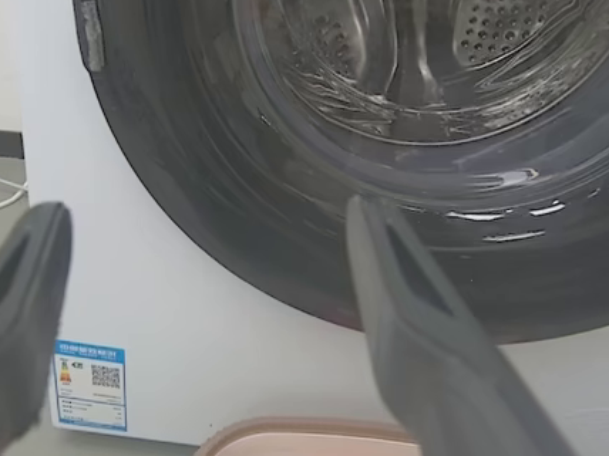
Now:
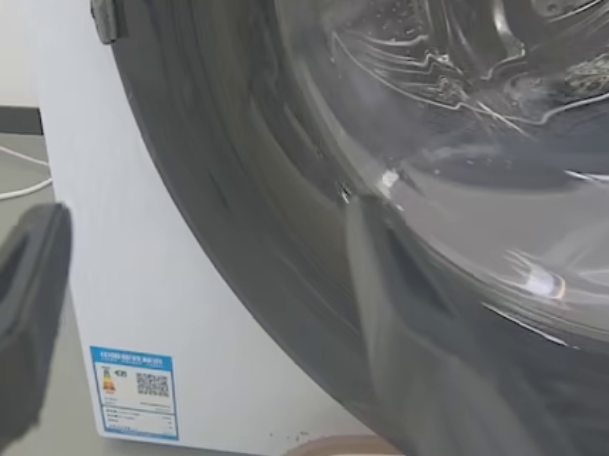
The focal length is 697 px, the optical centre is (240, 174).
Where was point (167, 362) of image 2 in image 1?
[120, 355]
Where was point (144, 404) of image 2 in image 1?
[97, 395]
